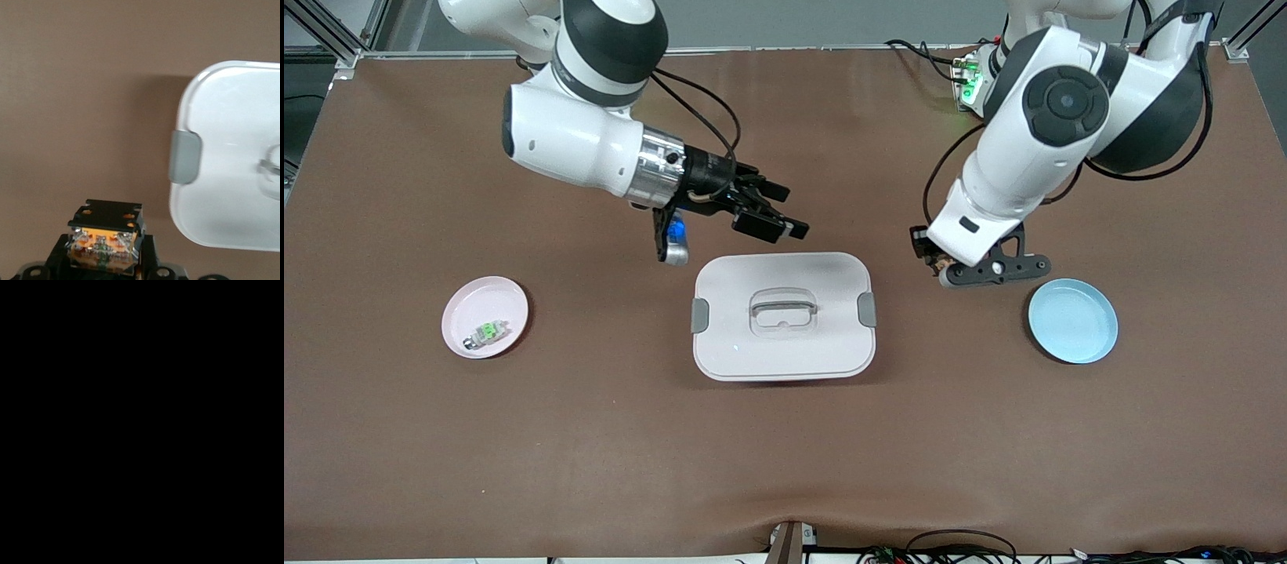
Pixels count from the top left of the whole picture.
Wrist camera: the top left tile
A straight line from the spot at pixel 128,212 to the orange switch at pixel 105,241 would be 2cm long.
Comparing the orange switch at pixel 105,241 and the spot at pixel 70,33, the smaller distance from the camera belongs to the orange switch at pixel 105,241.
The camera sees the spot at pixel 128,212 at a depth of 14cm.
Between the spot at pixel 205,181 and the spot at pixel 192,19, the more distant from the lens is the spot at pixel 192,19.
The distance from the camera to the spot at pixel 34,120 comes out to 48cm.
